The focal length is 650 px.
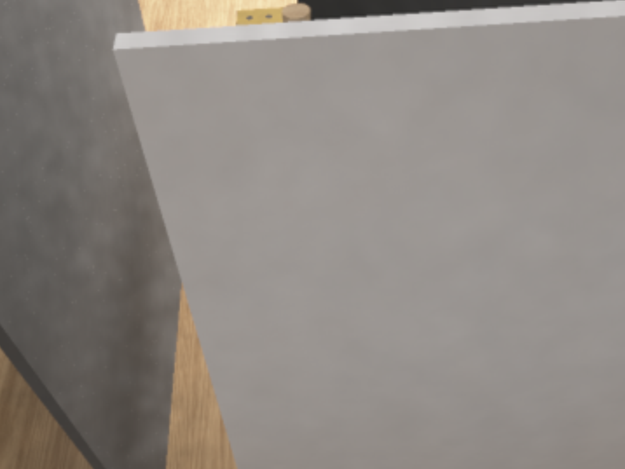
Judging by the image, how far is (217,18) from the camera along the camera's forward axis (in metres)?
2.732

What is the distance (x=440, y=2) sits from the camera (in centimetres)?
87.1

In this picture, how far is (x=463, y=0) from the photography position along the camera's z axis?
0.854 m

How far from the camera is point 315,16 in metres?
0.990

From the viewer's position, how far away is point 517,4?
2.694ft

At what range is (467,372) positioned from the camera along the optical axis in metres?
0.844

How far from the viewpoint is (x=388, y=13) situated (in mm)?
922

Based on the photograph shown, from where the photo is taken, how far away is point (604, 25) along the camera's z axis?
0.469 meters
